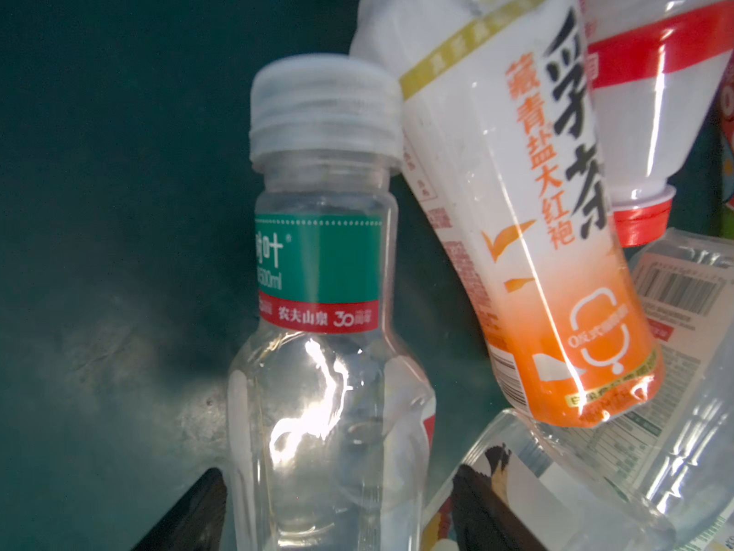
Operator: Say the depth of the spot at 439,59.
Robot: 8 cm.
Operator: What's the camera depth reading for the spot at 35,320?
Robot: 9 cm.
Operator: Give me the range from the camera to the spot at 558,358.
Robot: 11 cm.
Operator: How much distance separates the camera from the spot at 404,85?
Robot: 8 cm.
Operator: Work out how far the spot at 19,372 is from the camera's viewpoint.
Robot: 9 cm.
Operator: I'd like to know the distance between the spot at 547,140 and the spot at 35,320.
Robot: 16 cm.
Operator: So how far away from us is the spot at 52,346 in this picture?
Robot: 9 cm.
Operator: Is it more than 11 cm from the camera to the spot at 547,140? True or false?
Robot: False.
